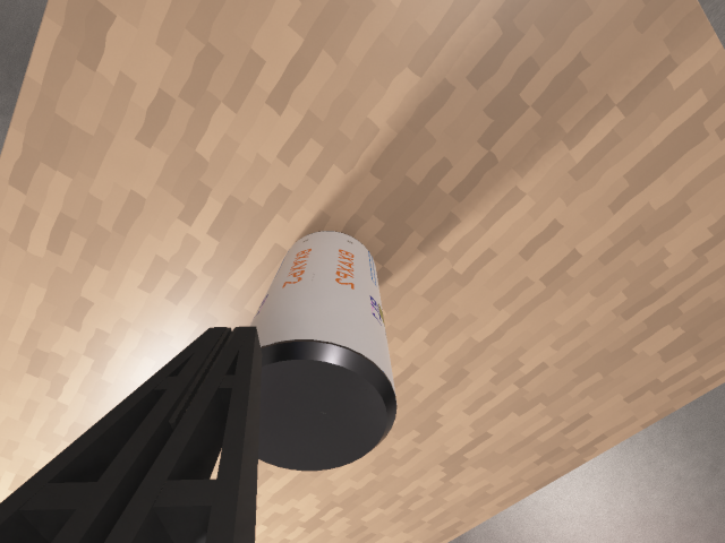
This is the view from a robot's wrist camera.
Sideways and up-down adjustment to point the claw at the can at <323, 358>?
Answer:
2.2 cm to the right and 1.4 cm down.
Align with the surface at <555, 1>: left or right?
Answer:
Right.
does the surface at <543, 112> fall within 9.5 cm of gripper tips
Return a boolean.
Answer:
False
